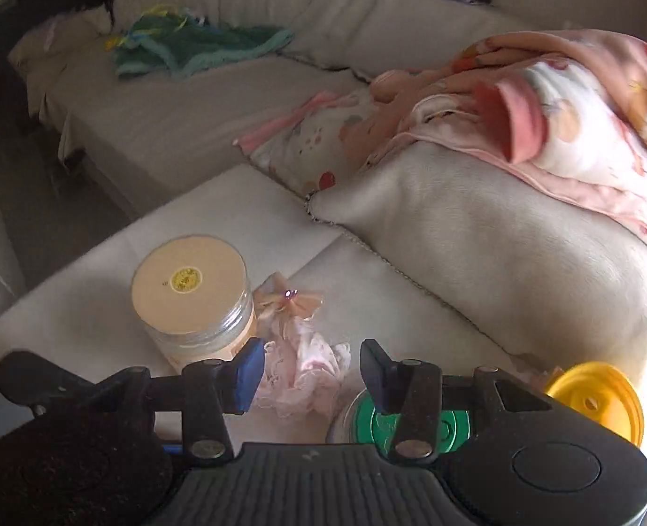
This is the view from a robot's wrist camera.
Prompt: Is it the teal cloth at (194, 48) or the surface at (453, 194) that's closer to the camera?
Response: the surface at (453, 194)

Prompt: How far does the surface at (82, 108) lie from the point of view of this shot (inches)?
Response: 30.8 inches

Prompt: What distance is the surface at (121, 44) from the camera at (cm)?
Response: 86.0 centimeters

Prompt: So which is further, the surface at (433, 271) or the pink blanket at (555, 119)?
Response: the surface at (433, 271)

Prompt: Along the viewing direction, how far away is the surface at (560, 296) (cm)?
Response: 20.7 centimeters

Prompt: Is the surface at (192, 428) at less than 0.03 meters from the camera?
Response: no

